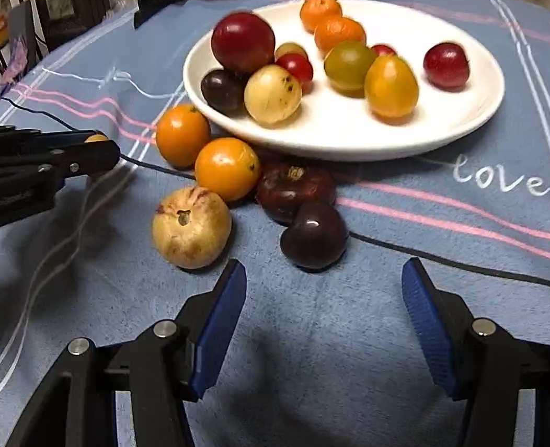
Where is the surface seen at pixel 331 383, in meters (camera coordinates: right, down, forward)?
(0.021, 0.067, 0.120)

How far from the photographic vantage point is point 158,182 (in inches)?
7.91

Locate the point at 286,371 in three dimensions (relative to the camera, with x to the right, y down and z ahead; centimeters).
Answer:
(0.3, 6.3, 12.6)

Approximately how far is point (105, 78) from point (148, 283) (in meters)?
0.27

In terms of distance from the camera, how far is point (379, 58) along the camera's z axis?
17.7 centimetres

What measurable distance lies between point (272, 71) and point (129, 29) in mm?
385

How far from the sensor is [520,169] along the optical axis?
0.518 ft

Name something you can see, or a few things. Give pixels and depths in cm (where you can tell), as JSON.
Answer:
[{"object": "dark plum", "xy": [313, 236], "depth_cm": 13.6}, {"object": "thin black cable", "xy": [540, 282]}, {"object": "pale fruit", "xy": [191, 227], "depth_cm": 14.5}]

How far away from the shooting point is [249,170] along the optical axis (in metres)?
0.16

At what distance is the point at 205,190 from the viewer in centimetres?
15.6

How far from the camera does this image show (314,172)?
0.533ft

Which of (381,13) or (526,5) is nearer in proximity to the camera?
(381,13)

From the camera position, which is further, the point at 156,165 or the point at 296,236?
the point at 156,165

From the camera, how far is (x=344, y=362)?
12.4 centimetres

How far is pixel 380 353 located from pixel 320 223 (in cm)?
6.2

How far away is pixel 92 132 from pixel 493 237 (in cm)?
25.7

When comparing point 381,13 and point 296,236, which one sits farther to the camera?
point 381,13

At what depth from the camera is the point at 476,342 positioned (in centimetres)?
6.6
